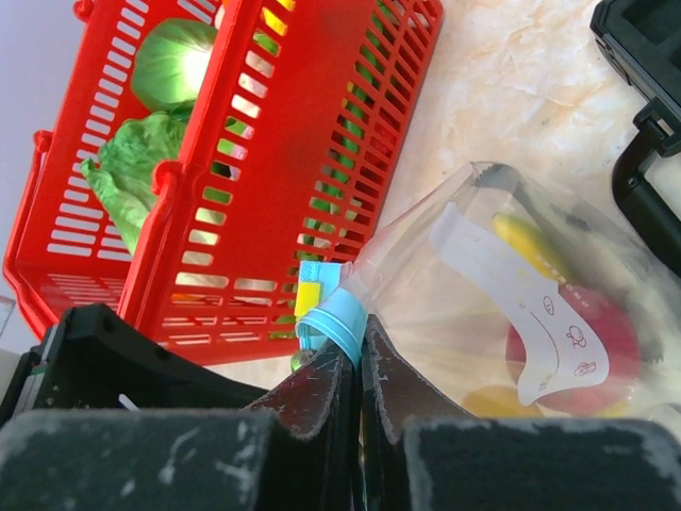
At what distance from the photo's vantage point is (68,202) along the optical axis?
20.63 inches

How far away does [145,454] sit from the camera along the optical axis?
3.2cm

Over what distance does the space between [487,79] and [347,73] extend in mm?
142

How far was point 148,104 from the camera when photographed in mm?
525

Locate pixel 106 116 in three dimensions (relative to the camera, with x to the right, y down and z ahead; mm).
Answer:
(-265, -158, 540)

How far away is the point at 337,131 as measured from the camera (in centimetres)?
39.8

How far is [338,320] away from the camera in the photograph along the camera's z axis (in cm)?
11.7

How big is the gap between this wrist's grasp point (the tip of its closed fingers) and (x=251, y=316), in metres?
0.260

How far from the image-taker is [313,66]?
35.9 cm

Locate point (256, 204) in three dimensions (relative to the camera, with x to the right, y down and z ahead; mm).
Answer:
(-63, -38, 354)

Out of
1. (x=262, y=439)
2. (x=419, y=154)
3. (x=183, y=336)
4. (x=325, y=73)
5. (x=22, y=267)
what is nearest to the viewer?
(x=262, y=439)

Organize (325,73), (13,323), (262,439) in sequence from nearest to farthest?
(262,439) → (325,73) → (13,323)

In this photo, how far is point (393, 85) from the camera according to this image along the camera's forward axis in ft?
1.475

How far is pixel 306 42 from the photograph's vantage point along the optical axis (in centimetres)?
34.8

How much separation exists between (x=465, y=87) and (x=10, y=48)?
574 millimetres

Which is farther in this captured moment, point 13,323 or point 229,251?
point 13,323

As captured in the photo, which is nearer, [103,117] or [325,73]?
[325,73]

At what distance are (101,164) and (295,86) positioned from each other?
19.9 cm

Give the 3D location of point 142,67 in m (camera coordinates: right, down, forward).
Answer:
(-0.208, -0.197, 0.496)

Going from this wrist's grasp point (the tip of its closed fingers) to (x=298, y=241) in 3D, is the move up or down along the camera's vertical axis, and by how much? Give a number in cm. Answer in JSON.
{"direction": "up", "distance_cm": 3.4}

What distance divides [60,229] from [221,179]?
30.4 centimetres

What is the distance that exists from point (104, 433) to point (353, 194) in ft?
1.338

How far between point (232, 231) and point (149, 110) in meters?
0.297

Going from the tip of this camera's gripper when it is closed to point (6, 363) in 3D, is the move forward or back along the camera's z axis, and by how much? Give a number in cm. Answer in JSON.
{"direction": "forward", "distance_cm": 3.3}

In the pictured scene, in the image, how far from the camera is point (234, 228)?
0.346 m

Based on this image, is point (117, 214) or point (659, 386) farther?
point (117, 214)

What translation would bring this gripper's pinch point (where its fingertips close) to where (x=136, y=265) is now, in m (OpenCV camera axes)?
(-0.132, -0.015, 0.144)
